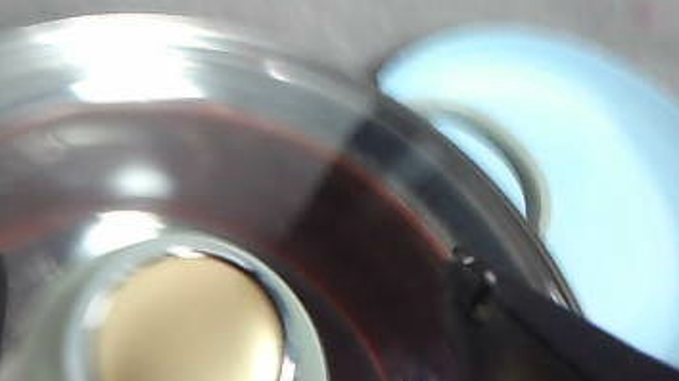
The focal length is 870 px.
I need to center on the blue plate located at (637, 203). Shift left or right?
right
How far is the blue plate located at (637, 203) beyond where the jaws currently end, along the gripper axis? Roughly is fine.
around 27 cm
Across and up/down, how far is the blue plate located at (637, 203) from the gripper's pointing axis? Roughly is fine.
right 20 cm, then down 13 cm
